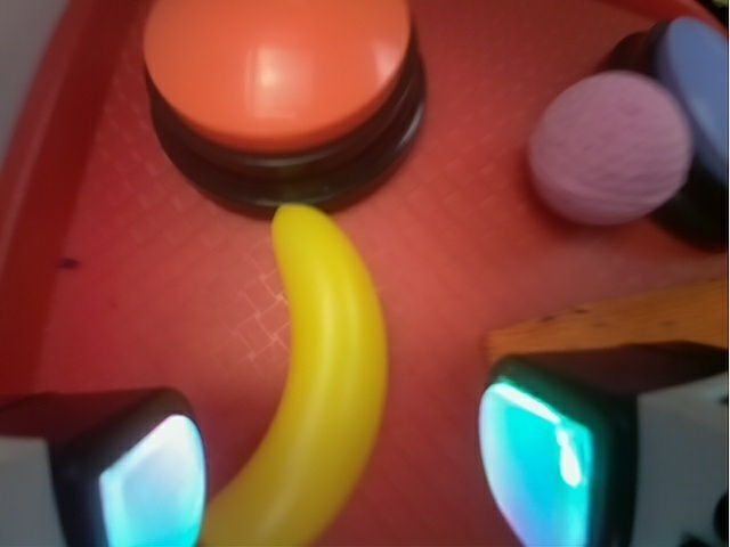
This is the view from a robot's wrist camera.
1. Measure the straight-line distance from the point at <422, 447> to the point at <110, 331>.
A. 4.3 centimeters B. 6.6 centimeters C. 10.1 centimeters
C
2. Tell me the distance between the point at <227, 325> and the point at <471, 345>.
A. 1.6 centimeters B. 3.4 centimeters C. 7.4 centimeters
C
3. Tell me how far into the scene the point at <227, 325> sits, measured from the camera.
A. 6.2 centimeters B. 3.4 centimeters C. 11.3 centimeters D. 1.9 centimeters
C
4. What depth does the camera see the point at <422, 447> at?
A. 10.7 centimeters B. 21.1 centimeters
A
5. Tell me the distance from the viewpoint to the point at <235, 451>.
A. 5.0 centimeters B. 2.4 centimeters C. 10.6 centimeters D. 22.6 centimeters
C
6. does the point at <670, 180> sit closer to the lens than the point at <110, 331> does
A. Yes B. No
A
